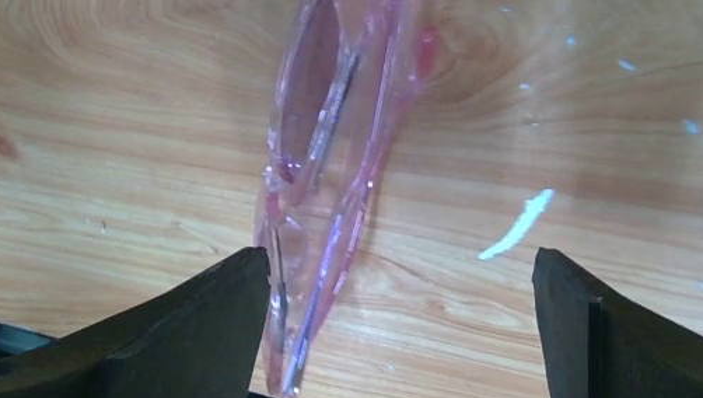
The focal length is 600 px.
[INFO] farther object (point (74, 296) | point (559, 377)): point (74, 296)
[INFO] farther object (point (102, 128) | point (14, 226)): point (14, 226)
[INFO] farther object (point (651, 316) | point (667, 189)): point (667, 189)
[INFO] point (483, 351) camera range: 201 mm
[INFO] 3D distance between point (102, 128) and point (651, 316): 194 mm
